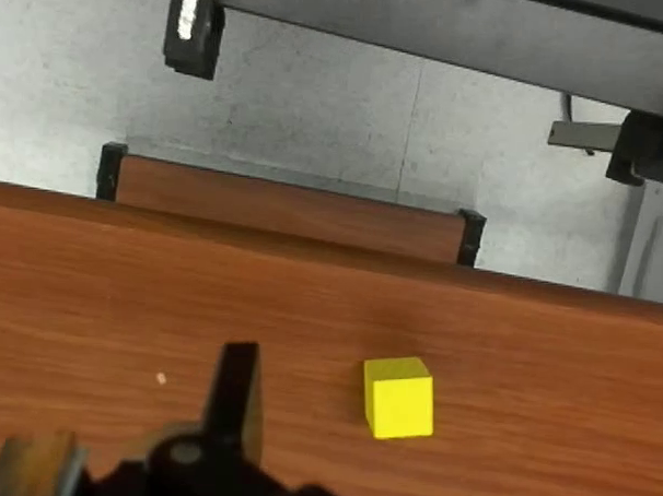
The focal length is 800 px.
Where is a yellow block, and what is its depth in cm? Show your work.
Position in the image: (398, 385)
Opposite edges: (397, 359), (401, 437)
Span in pixels = √((401 - 397)² + (437 - 359)²) = 78 px
Real span ≈ 4.0 cm
Distance = focal length · real span / span in pixels = 800 · 4.0 / 78 = 41.0 cm
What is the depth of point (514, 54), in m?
0.409
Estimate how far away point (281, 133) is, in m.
1.154
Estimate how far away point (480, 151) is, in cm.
118.8
